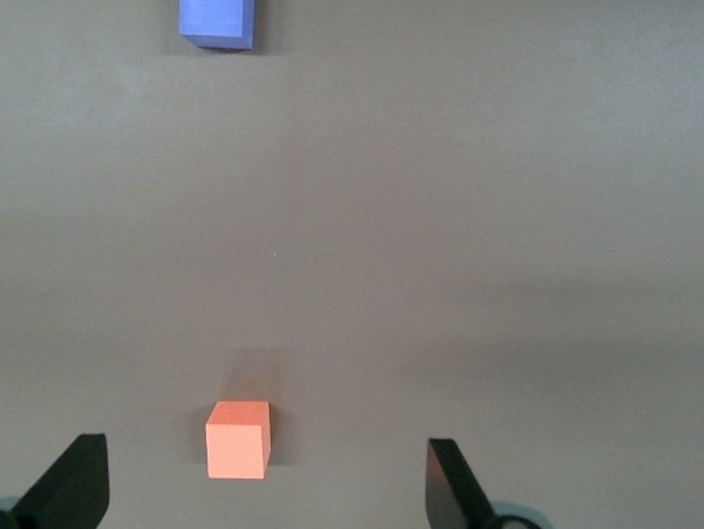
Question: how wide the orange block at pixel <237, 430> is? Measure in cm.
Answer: 6.9

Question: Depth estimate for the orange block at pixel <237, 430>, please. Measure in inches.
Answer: 22.9

